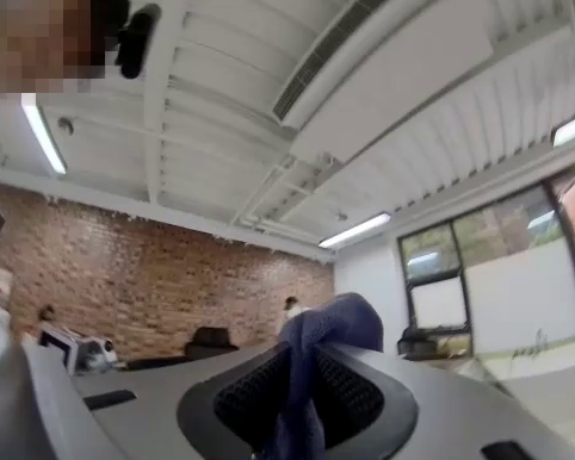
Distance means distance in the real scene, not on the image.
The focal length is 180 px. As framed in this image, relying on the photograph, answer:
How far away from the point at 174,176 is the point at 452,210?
4.122 m

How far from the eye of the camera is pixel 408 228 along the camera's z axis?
2869 mm

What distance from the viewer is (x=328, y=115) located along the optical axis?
3.744 ft

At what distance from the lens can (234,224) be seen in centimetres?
293.1

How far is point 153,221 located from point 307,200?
7.197ft

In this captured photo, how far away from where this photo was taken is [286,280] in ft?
10.423

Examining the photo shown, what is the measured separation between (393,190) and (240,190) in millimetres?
2174

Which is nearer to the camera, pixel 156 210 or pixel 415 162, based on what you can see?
pixel 415 162

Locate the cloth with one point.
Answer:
[326, 323]

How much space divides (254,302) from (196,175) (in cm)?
202.0

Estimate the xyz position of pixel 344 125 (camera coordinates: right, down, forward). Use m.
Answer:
(0.406, -0.782, 1.208)

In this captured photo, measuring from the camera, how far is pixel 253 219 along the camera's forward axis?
8.561 feet

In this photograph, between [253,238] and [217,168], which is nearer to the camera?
[217,168]

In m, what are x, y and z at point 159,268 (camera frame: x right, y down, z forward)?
(-1.731, 0.490, 2.131)

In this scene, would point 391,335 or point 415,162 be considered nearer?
point 415,162

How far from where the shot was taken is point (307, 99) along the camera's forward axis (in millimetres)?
1061

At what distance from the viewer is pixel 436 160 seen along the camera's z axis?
177.1cm

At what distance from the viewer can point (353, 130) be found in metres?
1.234
